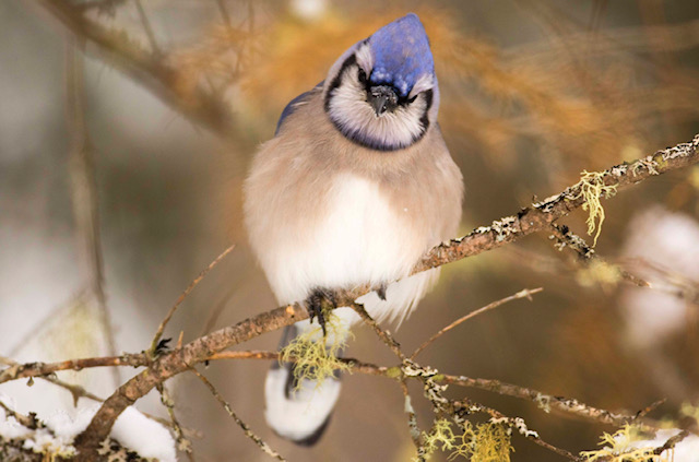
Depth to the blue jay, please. 17.7 inches
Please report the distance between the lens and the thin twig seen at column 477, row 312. 15.7 inches
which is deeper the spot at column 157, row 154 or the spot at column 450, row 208 the spot at column 157, row 154
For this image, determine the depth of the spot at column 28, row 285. 21.0 inches
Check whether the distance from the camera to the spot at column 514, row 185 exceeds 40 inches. nope
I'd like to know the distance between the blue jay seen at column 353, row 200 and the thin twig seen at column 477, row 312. 3.4 inches
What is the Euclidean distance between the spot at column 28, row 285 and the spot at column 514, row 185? 10.9 inches
